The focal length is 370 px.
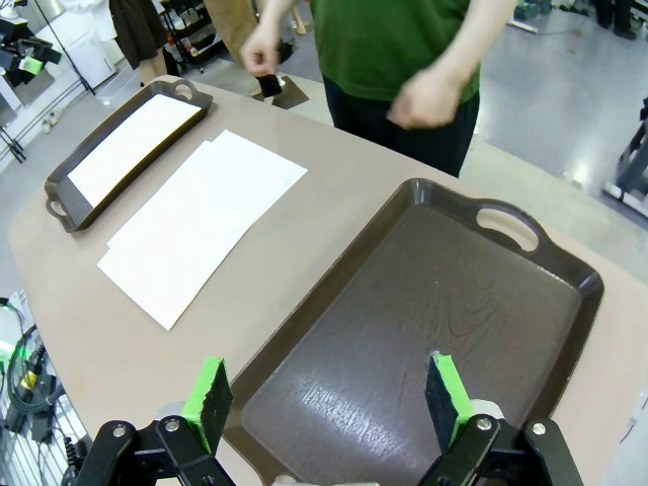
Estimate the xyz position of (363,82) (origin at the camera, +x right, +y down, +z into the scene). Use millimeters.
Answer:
(70, -323, 631)

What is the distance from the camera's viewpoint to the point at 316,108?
204.8 cm

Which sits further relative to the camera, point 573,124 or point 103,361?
point 573,124

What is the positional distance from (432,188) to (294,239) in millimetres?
192

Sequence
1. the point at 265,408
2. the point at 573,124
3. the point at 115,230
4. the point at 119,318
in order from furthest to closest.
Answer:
the point at 573,124 → the point at 115,230 → the point at 119,318 → the point at 265,408

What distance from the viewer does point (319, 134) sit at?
58.0cm

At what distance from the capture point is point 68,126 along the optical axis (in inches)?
116.90

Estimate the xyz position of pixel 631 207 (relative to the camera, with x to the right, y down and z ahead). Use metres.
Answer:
(1.568, -0.249, 1.397)

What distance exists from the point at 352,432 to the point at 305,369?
0.086 meters

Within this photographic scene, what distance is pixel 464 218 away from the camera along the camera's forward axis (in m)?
0.436

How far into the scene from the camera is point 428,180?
45.1 centimetres

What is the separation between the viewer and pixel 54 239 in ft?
1.947

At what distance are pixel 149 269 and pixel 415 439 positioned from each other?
423 millimetres

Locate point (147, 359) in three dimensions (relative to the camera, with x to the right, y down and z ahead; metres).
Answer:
(-0.233, 0.136, 0.423)

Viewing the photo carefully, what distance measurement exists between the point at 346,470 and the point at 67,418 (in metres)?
0.583

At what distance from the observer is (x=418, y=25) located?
482 millimetres

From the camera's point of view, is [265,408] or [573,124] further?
[573,124]

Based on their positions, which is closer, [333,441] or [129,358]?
[333,441]

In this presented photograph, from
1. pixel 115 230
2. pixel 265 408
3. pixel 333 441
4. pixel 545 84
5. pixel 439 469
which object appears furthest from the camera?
pixel 545 84

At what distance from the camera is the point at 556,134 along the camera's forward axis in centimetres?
170.8

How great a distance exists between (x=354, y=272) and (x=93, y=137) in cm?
72.6

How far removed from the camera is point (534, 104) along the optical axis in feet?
6.060

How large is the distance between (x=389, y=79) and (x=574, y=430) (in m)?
0.610
